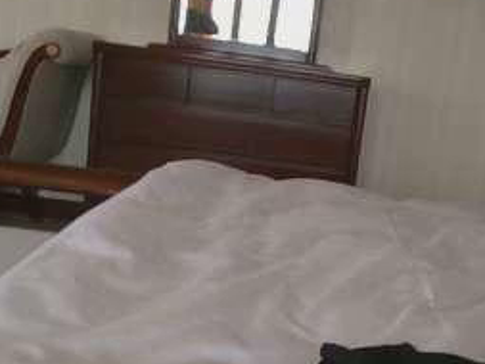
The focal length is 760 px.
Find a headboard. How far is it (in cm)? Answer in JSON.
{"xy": [167, 102], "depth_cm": 314.0}
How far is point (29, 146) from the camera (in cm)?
306.1
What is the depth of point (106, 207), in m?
1.117
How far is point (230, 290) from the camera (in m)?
0.847
